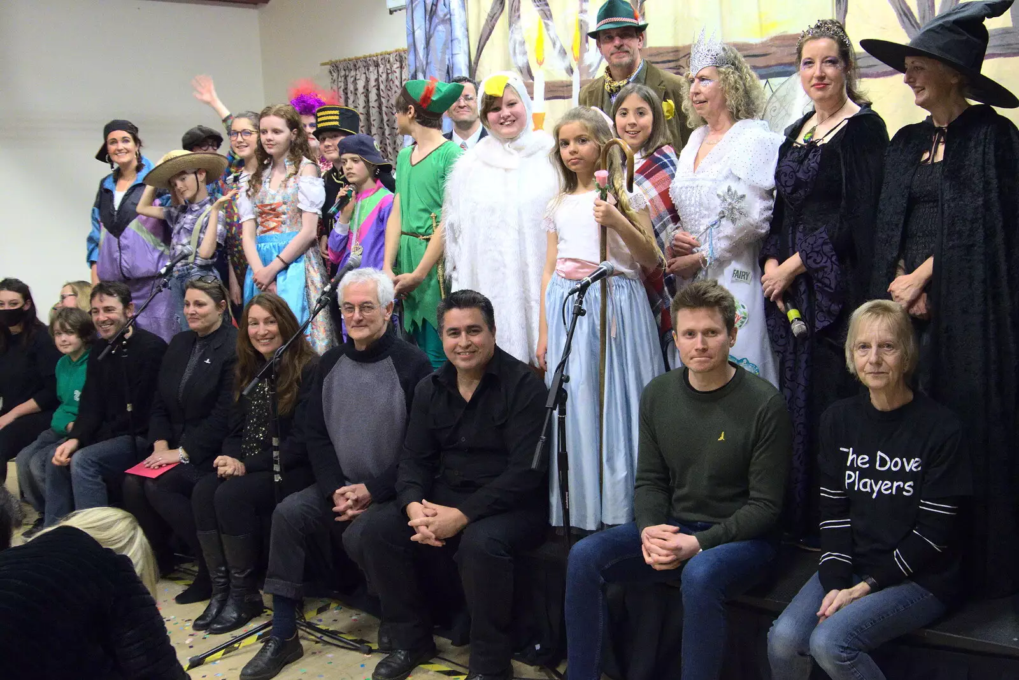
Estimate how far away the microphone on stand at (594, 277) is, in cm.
283.0
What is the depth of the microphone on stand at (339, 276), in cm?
361.7
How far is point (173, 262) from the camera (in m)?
4.426
